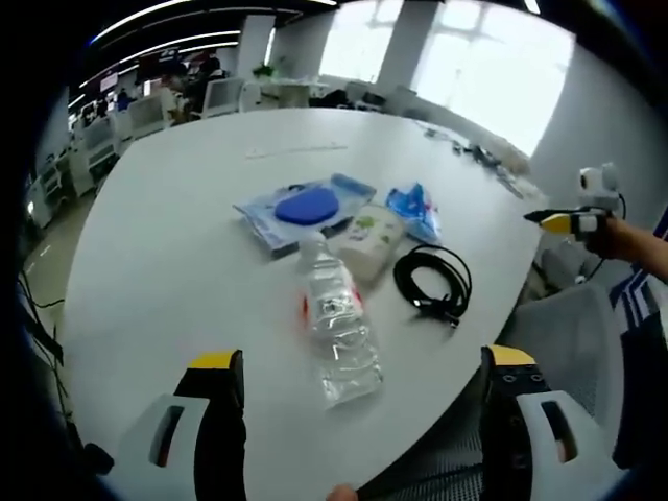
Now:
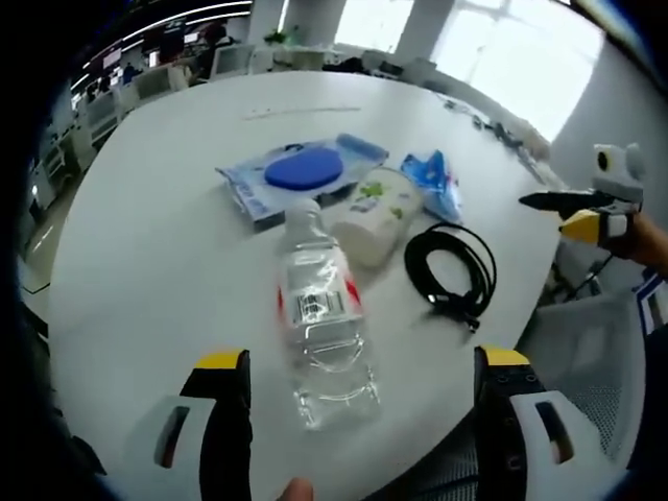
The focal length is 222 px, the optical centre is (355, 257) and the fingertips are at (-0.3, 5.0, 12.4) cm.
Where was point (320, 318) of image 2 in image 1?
[337, 313]
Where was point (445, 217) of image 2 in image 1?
[425, 240]
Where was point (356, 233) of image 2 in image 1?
[355, 255]
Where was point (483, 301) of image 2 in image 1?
[462, 303]
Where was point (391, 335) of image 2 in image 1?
[388, 333]
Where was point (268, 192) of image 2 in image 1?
[281, 227]
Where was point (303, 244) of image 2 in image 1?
[318, 265]
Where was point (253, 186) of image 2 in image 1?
[267, 221]
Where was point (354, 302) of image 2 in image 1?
[359, 304]
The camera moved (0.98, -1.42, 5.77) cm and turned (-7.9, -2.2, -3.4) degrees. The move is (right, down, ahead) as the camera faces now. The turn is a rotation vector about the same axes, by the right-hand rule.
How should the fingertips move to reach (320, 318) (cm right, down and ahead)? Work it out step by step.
In image 1: (337, 313)
Lens distortion: small
With the camera's turn undone = (337, 313) rotated by (7.9, 2.2, 3.4) degrees = (344, 280)
Shift in y = 280 − 318 = -38 px
Pixels from centre = 280 − 257 = 23 px
Depth = (focal length × move down − pixels from centre × move ahead) ÷ shift = (222 × (-1.42) − 23 × 5.77) ÷ (-38) = (-315.24 − 132.71) ÷ (-38) = -447.95 ÷ (-38) = 11.8 cm
Right of the camera ≈ -1.9 cm
Down from the camera ≈ 3.4 cm
Offset = (right, down, depth) − fingertips = (-1.9, 3.4, 11.8) − (-0.3, 5.0, 12.4) = (-1.6, -1.6, -0.6) cm
Between the fingers? maybe
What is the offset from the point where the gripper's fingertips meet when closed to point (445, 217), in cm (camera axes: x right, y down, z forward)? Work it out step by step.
In image 1: (425, 240)
Lens distortion: small
With the camera's turn undone = (425, 240) rotated by (7.9, 2.2, 3.4) degrees = (438, 213)
Shift in x = 438 − 445 = -7 px, too small to triangulate
Depth ≈ 27.5 cm
Right of the camera ≈ 12.0 cm
Down from the camera ≈ -5.3 cm
Offset = (right, down, depth) − fingertips = (12.0, -5.3, 27.5) − (-0.3, 5.0, 12.4) = (12.3, -10.3, 15.1) cm
Between the fingers? no
